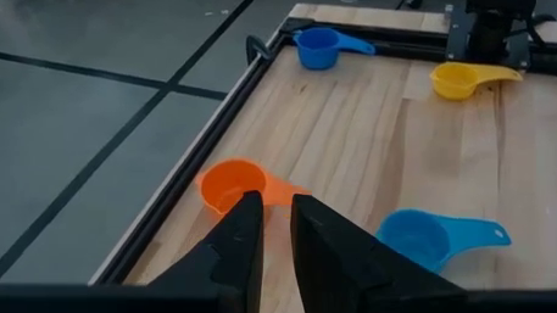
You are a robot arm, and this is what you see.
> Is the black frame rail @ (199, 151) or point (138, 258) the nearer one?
Point (138, 258)
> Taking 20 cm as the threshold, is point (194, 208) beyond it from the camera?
Yes
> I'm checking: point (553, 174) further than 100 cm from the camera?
No
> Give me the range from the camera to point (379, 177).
54.8 cm
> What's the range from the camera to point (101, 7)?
314.5 cm
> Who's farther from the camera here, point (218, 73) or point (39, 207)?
Point (218, 73)
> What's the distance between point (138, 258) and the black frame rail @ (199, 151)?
18.5 cm
